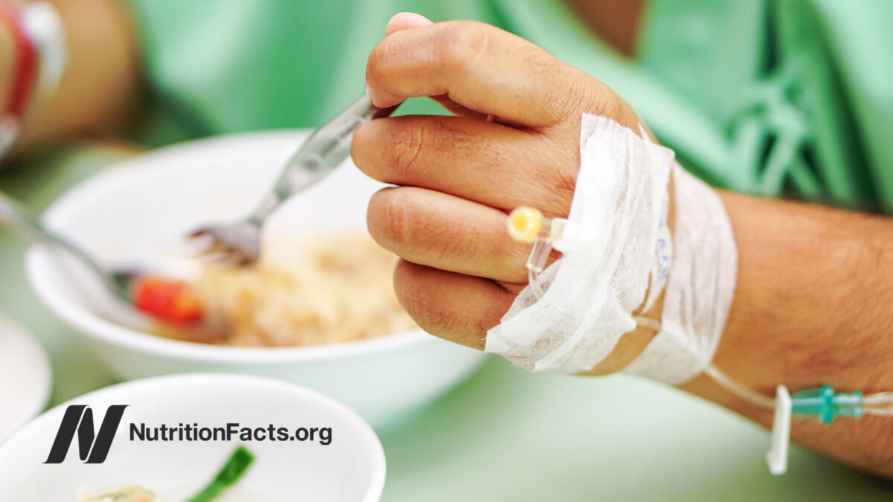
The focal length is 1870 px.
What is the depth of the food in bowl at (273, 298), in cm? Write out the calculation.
Edge pixels: (133, 303), (392, 280)
Physical size: about 9.1 cm
Size in pixels = sqrt((392 - 133)^2 + (303 - 280)^2) = 260 px
Depth = focal length * physical size / size in pixels = 1870 * 9.1 / 260 = 65.5 cm
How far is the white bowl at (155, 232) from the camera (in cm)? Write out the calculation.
Edge pixels: (27, 252), (484, 357)
Physical size: about 17.1 cm
Size in pixels = sqrt((484 - 27)^2 + (357 - 252)^2) = 469 px
Depth = focal length * physical size / size in pixels = 1870 * 17.1 / 469 = 68.2 cm
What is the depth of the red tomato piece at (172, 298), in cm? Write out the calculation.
Edge pixels: (131, 296), (203, 308)
Physical size: about 2.5 cm
Size in pixels = sqrt((203 - 131)^2 + (308 - 296)^2) = 73 px
Depth = focal length * physical size / size in pixels = 1870 * 2.5 / 73 = 64.0 cm
